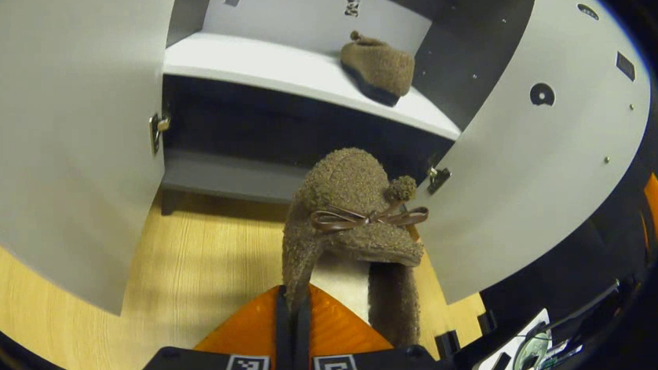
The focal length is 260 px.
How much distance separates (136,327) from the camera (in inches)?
9.48

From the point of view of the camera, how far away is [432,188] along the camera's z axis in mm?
444

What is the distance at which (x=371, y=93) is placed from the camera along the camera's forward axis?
32.6 centimetres

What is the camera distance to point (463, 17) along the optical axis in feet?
1.319

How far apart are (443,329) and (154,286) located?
603mm

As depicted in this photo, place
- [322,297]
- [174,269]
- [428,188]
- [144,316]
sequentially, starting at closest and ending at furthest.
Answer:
[322,297] < [144,316] < [174,269] < [428,188]

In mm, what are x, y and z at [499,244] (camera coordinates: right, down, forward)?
(248, 97, 290)

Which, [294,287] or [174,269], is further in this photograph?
[174,269]

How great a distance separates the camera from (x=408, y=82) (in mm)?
300

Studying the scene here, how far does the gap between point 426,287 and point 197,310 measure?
1.643 ft

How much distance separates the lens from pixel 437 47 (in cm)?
49.1

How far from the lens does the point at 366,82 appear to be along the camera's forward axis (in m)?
0.319

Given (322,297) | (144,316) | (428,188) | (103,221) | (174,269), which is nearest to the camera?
(322,297)

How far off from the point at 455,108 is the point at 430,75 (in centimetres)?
14.9

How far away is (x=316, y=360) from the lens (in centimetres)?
6.5

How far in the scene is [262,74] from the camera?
28.7 cm

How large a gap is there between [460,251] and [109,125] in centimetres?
48.1

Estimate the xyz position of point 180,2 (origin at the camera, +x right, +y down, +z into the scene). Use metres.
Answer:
(-0.195, -0.294, 0.214)

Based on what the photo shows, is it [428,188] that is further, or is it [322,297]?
[428,188]

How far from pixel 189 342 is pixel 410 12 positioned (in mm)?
889

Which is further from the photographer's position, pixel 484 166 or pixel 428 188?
pixel 428 188

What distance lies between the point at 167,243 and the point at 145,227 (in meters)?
0.059

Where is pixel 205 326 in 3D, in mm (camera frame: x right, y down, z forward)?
(-184, 260, 304)
